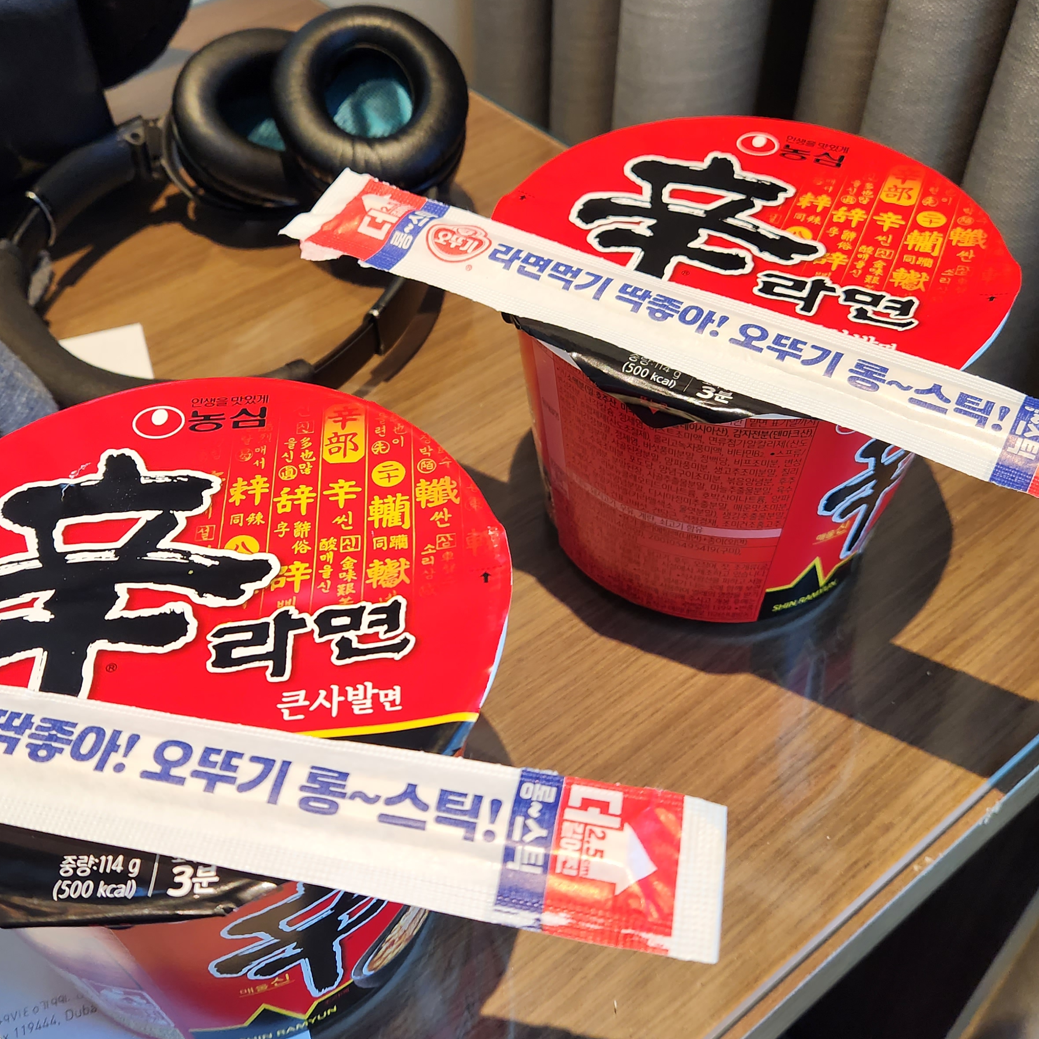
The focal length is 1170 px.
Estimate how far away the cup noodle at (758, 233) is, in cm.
36.1
